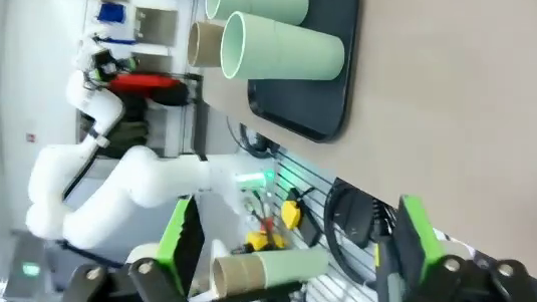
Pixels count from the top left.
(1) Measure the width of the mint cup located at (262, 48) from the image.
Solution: 72 mm.
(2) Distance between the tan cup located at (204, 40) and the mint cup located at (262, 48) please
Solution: 218 mm.
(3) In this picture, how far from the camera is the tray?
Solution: 581 mm.
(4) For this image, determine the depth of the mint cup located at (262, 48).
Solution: 435 mm.
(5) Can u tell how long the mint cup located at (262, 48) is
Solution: 171 mm.
